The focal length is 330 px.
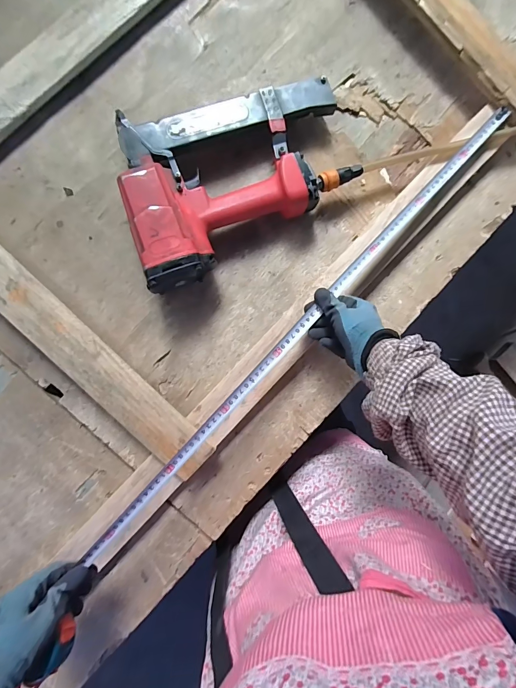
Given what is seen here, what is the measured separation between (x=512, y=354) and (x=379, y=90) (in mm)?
953

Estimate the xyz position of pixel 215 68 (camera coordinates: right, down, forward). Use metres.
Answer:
(-0.063, -0.403, 0.489)

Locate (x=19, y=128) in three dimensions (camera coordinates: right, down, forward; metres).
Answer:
(-0.324, -0.293, 0.455)

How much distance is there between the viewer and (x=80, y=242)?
1.550ft

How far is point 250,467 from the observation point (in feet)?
1.616

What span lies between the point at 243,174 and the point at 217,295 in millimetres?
183

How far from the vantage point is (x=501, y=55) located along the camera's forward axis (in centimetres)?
48.3

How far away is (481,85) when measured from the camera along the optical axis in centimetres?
49.3

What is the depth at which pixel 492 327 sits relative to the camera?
1.167 meters

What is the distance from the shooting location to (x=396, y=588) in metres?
0.289

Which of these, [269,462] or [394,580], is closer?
[394,580]

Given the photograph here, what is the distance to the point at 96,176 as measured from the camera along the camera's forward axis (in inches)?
18.69

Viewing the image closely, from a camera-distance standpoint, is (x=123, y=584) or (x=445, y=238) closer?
(x=123, y=584)

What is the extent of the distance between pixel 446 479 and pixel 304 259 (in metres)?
0.340

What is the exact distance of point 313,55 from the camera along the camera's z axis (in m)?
0.499

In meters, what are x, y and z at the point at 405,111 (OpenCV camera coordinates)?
(0.227, -0.357, 0.515)

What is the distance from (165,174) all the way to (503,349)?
1.173 m

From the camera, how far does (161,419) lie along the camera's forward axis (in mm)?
451

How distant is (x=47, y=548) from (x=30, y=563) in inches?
0.99

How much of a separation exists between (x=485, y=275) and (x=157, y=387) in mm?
1141

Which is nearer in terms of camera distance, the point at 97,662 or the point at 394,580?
the point at 394,580
